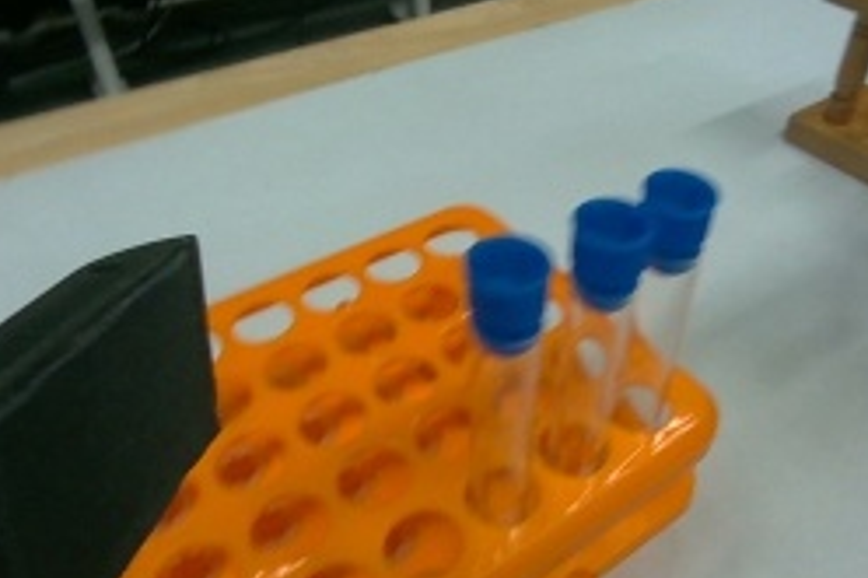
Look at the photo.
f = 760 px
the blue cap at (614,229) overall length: 22 mm
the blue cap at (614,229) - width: 14 mm
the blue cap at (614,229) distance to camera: 151 mm
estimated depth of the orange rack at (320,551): 171 mm
